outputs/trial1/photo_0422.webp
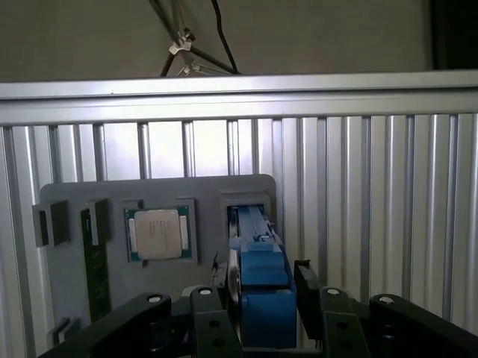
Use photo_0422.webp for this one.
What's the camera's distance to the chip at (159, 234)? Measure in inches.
9.6 inches
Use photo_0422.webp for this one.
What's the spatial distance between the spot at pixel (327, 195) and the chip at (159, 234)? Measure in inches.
5.9 inches
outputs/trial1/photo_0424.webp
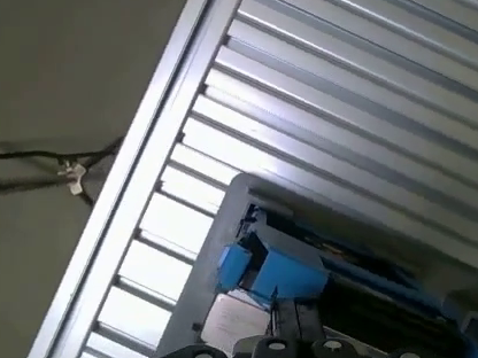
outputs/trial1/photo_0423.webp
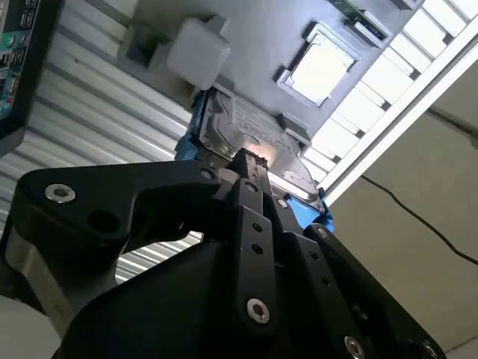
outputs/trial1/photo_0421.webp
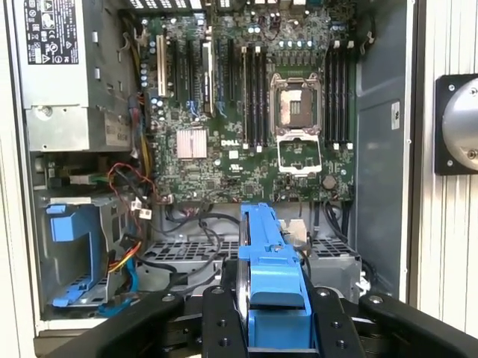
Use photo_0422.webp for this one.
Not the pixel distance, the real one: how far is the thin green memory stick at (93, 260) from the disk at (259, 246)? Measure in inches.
6.2 inches
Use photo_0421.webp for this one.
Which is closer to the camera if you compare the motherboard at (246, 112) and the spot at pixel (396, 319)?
the spot at pixel (396, 319)
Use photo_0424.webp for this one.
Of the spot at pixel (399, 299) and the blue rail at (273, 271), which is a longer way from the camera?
the spot at pixel (399, 299)
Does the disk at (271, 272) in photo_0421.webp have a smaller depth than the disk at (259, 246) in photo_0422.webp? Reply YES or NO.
YES
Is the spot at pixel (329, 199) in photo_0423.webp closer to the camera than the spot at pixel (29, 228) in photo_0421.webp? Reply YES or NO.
NO
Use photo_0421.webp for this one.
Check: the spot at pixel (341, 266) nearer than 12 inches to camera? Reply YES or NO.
NO
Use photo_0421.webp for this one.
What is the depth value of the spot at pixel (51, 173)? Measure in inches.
13.1 inches
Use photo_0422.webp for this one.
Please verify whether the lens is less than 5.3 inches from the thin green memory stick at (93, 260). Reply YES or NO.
NO
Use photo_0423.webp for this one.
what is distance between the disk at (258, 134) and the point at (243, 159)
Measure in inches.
3.0 inches
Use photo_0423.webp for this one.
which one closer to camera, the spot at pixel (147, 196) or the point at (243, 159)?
the spot at pixel (147, 196)
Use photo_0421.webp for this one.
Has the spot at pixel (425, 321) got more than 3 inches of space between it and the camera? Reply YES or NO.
YES
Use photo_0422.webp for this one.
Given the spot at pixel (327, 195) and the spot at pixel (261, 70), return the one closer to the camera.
the spot at pixel (327, 195)
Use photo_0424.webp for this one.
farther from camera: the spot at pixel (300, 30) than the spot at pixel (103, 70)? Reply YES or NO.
NO
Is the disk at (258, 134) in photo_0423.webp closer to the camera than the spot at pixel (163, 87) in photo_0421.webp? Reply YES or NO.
YES
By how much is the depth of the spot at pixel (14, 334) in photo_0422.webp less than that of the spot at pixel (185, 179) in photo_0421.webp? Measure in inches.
7.3 inches
